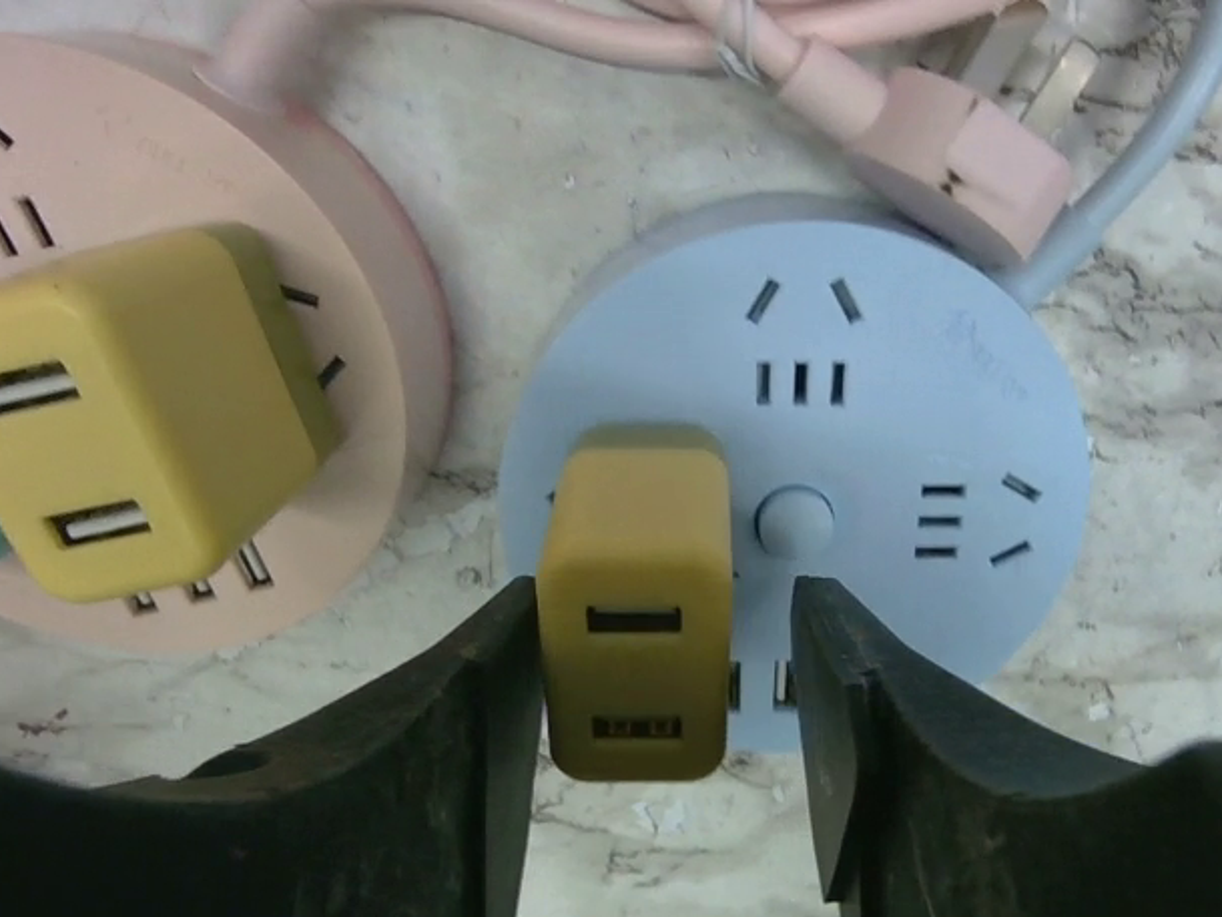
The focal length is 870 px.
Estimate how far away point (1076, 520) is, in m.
0.160
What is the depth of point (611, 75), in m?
0.153
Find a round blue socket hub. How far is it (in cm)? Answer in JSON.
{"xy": [787, 326], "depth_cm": 14.3}
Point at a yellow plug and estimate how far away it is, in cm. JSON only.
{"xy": [115, 380], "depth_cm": 9.9}
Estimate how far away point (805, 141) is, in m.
0.158
